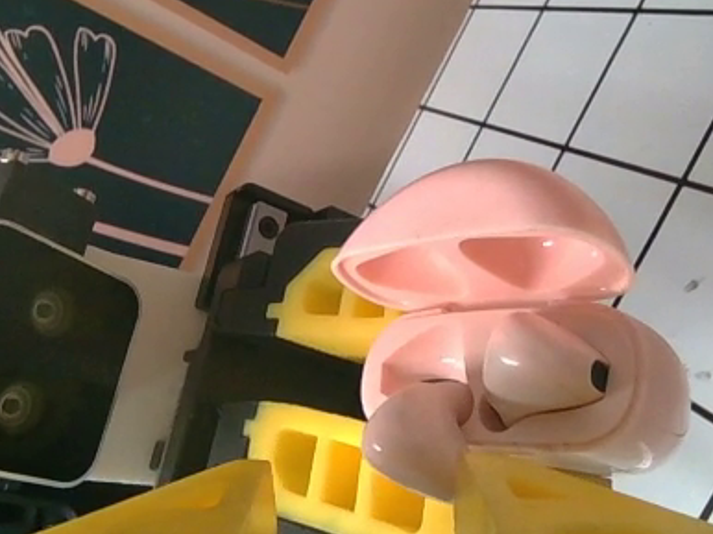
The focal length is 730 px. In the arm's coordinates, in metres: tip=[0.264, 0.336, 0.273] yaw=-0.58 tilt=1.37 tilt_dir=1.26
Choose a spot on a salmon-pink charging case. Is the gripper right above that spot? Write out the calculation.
Salmon-pink charging case: pixel (508, 355)
Where the gripper would land: (409, 508)
Gap right in the image ≈ 0.020 m
Gap up in the image ≈ 0.013 m
Image right, in the arm's axes = (cos(yaw), sin(yaw)) = (cos(-0.58), sin(-0.58)) = (0.836, -0.548)
Image up, in the arm's axes = (-sin(yaw), cos(yaw)) = (0.548, 0.836)
Move = gap right × image right + gap up × image up = 0.020 × (0.836, -0.548) + 0.013 × (0.548, 0.836) = (0.024, 0.000) m
Goal = tip + move = (0.264, 0.336) + (0.024, 0.000) = (0.288, 0.336) m
Length of the move = √(0.024² + 0.000²) = 0.024 m
Lined up (within 0.02 m)? 0.024 ≥ 0.02, so no
